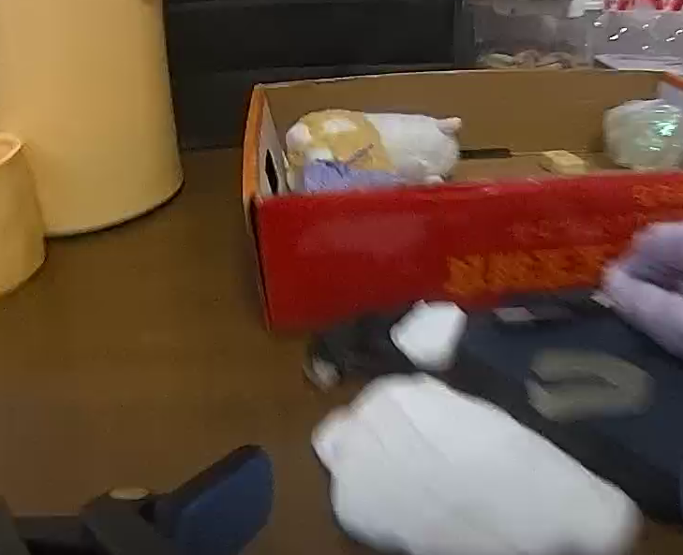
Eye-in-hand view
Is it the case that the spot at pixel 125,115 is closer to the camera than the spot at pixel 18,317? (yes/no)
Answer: No.
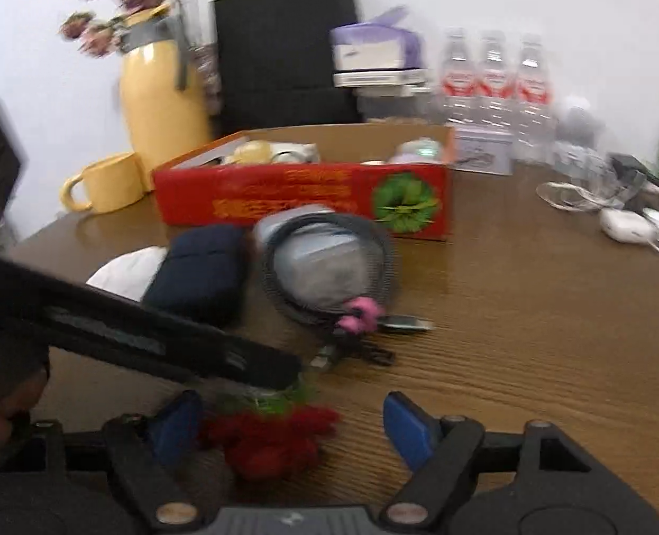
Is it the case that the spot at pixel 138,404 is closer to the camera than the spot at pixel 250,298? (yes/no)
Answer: Yes.
